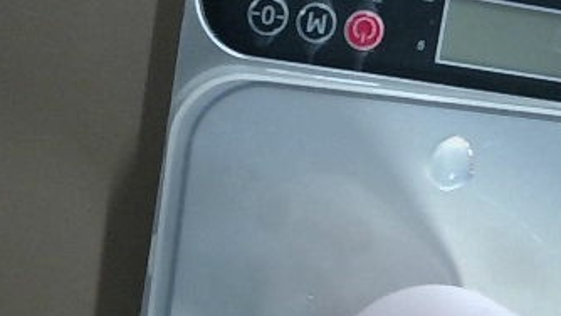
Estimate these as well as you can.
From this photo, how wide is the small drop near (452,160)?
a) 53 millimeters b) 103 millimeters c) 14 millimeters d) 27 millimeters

c)

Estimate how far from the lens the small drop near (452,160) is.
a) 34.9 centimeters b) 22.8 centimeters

b)

